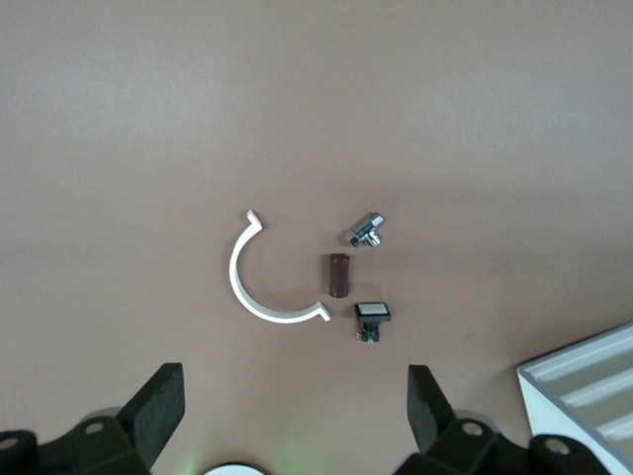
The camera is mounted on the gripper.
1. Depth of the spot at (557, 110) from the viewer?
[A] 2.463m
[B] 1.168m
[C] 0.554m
C
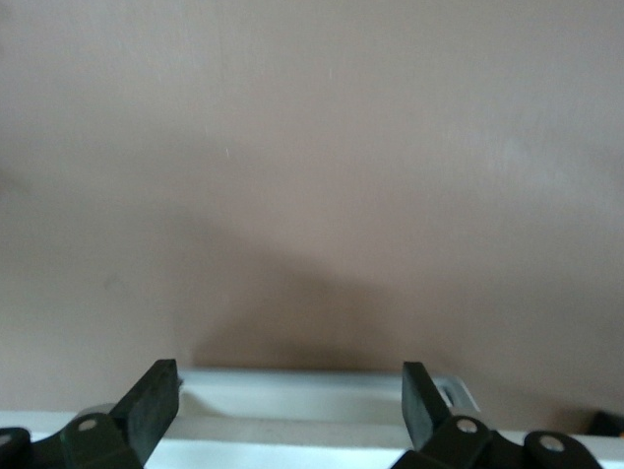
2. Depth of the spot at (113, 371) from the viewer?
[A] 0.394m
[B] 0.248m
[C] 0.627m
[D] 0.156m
A
